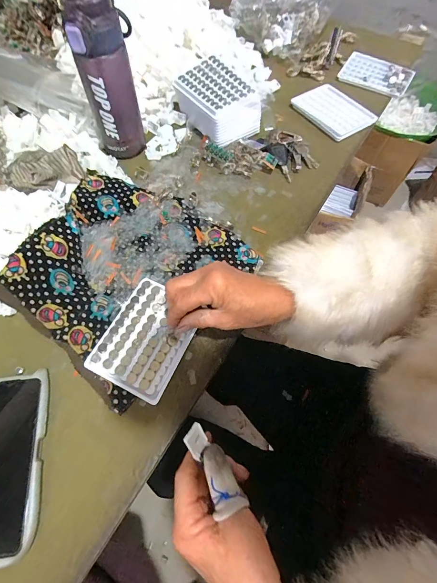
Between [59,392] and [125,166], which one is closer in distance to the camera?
[59,392]

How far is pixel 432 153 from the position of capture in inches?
57.03

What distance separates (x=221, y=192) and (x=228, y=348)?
0.836 feet

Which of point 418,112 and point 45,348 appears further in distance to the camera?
point 418,112

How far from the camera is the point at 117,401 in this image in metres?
0.329

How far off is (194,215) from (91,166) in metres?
0.197

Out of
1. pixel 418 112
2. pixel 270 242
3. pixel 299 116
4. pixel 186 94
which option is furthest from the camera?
pixel 418 112

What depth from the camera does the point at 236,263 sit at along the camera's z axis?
41.6 cm

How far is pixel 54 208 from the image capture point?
0.423 metres

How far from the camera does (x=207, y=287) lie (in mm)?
291

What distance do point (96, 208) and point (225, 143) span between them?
24.3 cm

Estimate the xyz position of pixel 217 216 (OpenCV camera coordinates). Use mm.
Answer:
(-3, -113, 461)

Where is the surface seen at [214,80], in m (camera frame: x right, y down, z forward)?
(-0.008, -0.345, 0.504)

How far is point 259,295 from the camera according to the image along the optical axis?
11.72 inches

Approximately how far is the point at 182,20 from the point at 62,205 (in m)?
0.466

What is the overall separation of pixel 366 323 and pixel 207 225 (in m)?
0.247

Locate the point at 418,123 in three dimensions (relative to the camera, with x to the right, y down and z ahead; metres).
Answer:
(0.753, -0.636, 1.194)

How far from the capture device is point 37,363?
35.4cm

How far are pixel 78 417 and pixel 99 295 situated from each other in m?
0.147

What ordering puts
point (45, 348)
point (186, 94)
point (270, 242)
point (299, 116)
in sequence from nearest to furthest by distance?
point (45, 348) → point (270, 242) → point (186, 94) → point (299, 116)

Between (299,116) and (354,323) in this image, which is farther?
(299,116)

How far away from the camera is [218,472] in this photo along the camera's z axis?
25.2 cm

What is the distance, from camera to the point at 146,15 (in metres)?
0.552
